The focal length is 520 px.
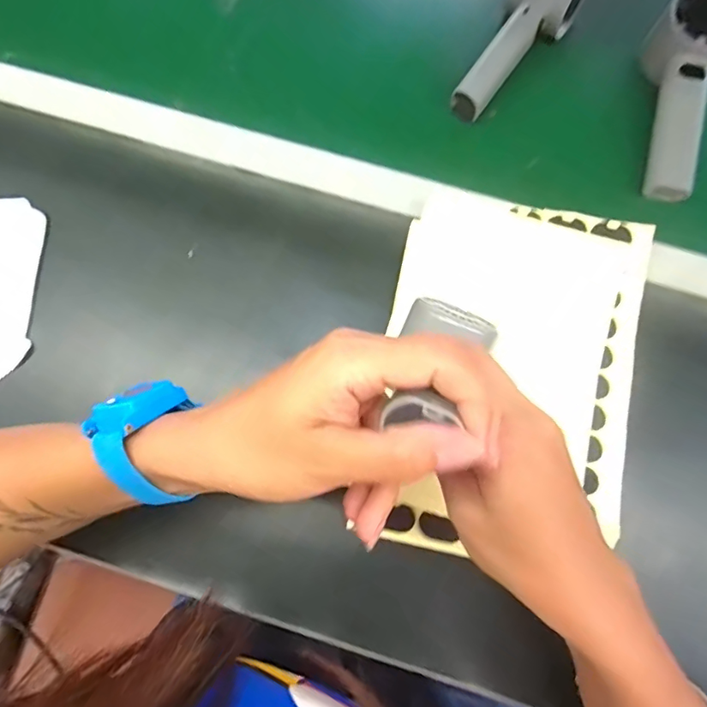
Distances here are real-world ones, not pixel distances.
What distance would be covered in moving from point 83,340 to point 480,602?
37.0 centimetres

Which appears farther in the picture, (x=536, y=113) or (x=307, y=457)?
(x=536, y=113)

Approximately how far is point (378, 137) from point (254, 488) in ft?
1.144

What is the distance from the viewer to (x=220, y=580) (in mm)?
427

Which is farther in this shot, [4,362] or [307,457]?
[4,362]

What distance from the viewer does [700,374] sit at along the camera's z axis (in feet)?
1.593

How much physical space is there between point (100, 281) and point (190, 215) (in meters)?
0.085

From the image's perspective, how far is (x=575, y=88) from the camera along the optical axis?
43.4 cm

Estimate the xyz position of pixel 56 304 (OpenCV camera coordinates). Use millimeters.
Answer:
(-223, -37, 399)

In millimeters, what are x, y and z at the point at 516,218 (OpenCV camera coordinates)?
(120, -99, 376)

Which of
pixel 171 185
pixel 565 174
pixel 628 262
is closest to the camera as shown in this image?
pixel 628 262

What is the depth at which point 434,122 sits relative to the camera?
0.445m

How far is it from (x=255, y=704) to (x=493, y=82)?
0.431 m

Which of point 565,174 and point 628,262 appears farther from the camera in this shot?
point 565,174

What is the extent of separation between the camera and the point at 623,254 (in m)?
0.364

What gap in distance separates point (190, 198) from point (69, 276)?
11.0 centimetres

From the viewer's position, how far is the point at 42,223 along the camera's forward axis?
40.5cm

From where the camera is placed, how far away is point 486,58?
1.296 feet

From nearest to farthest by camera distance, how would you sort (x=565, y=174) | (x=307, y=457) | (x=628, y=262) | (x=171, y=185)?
(x=307, y=457), (x=628, y=262), (x=171, y=185), (x=565, y=174)

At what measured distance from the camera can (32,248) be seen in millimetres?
403

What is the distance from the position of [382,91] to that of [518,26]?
0.377 feet

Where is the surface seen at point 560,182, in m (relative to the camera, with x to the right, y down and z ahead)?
(0.183, -0.150, 0.450)

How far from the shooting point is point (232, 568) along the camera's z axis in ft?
1.414
